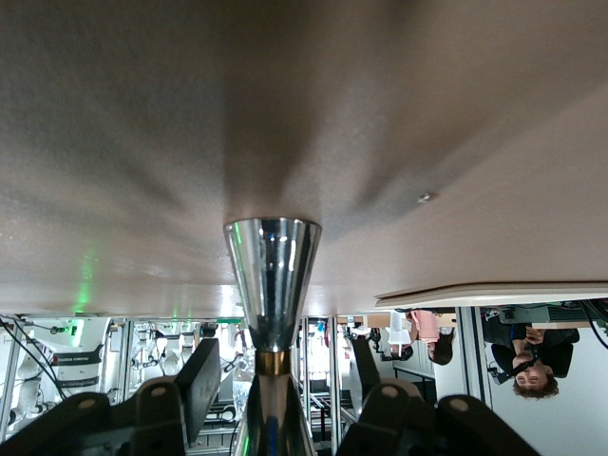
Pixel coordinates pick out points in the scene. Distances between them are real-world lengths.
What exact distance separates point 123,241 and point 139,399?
0.085 meters

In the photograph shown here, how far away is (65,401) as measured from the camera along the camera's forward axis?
0.109m

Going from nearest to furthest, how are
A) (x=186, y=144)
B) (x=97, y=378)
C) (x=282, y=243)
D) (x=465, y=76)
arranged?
(x=465, y=76)
(x=186, y=144)
(x=282, y=243)
(x=97, y=378)

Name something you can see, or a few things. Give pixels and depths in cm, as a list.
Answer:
- silver hourglass jigger (272, 279): 13.4 cm

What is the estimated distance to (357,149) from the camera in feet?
0.282

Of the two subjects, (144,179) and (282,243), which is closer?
(144,179)

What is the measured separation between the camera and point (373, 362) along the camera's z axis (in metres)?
0.134

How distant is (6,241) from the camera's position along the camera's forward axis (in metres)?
0.169

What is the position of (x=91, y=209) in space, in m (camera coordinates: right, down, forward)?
(-0.075, -0.008, 0.128)

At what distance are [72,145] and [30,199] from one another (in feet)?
0.162

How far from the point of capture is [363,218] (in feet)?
0.463

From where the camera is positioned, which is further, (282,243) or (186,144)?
(282,243)

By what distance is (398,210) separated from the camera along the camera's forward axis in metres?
0.132

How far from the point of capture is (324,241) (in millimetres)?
176

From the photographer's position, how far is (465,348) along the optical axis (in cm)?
80.9

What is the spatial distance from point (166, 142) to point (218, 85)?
26mm

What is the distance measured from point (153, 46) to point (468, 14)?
4.4cm

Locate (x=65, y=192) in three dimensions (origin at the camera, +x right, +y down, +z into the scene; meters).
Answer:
(-0.074, -0.012, 0.111)
